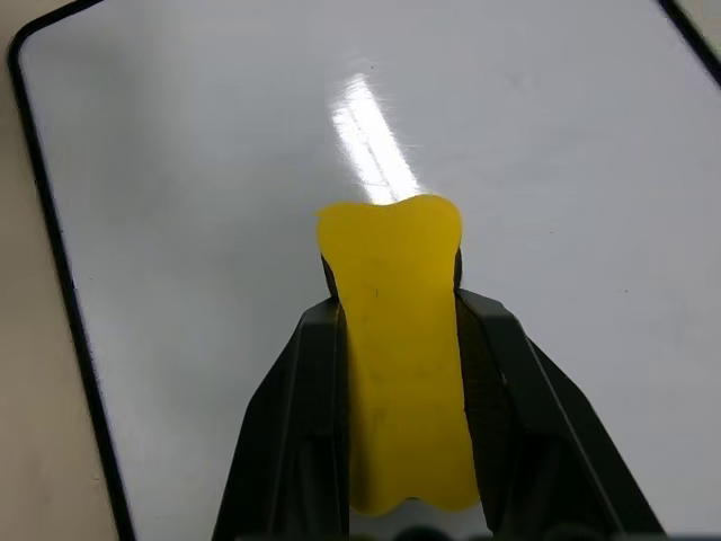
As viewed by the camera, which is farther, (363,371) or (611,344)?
(611,344)

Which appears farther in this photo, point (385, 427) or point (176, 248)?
point (176, 248)

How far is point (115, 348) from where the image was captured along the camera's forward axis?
131 millimetres

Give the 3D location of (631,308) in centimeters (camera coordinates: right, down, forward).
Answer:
(7.5, 1.0, 12.0)

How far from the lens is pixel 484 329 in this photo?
0.075 metres

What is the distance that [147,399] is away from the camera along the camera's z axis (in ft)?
0.417

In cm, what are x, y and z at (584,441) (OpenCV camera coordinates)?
(3.2, 2.4, 6.1)

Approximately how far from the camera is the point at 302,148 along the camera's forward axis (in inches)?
5.46

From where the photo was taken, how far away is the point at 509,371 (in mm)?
68

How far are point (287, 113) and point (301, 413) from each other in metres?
0.106

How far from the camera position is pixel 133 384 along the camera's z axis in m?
0.128

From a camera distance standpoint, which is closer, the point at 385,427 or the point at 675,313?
the point at 385,427

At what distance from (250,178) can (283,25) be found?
55 millimetres

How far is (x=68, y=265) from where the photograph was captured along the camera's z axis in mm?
137

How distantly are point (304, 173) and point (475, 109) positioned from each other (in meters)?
0.056

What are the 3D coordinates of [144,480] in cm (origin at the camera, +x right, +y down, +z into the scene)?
(-5.9, 5.9, 12.3)

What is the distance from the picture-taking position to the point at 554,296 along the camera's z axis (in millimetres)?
123

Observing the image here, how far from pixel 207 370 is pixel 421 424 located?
71 mm

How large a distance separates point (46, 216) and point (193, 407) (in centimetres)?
7.9

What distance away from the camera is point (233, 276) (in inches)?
5.19

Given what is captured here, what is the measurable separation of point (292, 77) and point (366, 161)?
3.9 centimetres
